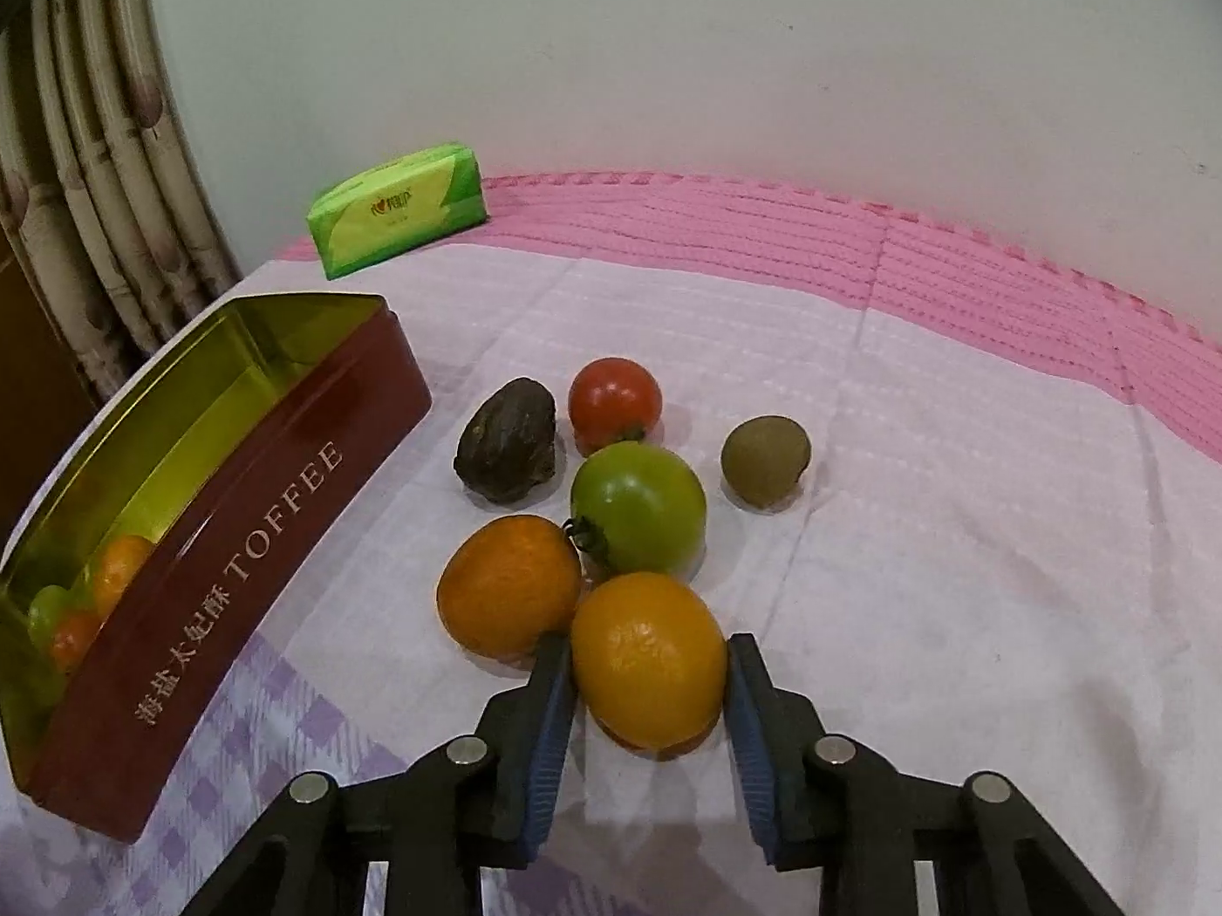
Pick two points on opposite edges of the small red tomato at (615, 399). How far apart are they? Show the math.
Physical size ~ 3.0 cm
Edge pixels: (569, 412), (660, 388)
Apparent size = sqrt((660 - 569)**2 + (412 - 388)**2) = 94 px
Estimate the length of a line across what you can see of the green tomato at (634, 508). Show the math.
Physical size ~ 3.3 cm
Edge pixels: (571, 499), (704, 518)
Apparent size = sqrt((704 - 571)**2 + (518 - 499)**2) = 134 px
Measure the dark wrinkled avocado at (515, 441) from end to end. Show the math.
Physical size ~ 3.6 cm
Edge pixels: (470, 487), (554, 403)
Apparent size = sqrt((554 - 470)**2 + (487 - 403)**2) = 119 px
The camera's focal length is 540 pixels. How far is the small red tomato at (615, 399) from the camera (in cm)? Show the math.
Depth = focal length * physical size / apparent size = 540 * 3.0 / 94 = 17.2 cm
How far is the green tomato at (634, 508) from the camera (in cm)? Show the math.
Depth = focal length * physical size / apparent size = 540 * 3.3 / 134 = 13.3 cm
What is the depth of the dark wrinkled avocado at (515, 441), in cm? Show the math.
Depth = focal length * physical size / apparent size = 540 * 3.6 / 119 = 16.3 cm
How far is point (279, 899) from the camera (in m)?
0.041
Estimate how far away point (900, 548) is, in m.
0.143
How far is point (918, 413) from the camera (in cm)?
17.7
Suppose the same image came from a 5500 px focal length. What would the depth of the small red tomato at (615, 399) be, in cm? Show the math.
Depth = focal length * physical size / apparent size = 5500 * 3.0 / 94 = 175.5 cm
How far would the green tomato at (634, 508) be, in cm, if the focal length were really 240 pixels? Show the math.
Depth = focal length * physical size / apparent size = 240 * 3.3 / 134 = 5.9 cm
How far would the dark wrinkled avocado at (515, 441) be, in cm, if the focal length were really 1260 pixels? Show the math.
Depth = focal length * physical size / apparent size = 1260 * 3.6 / 119 = 38.1 cm
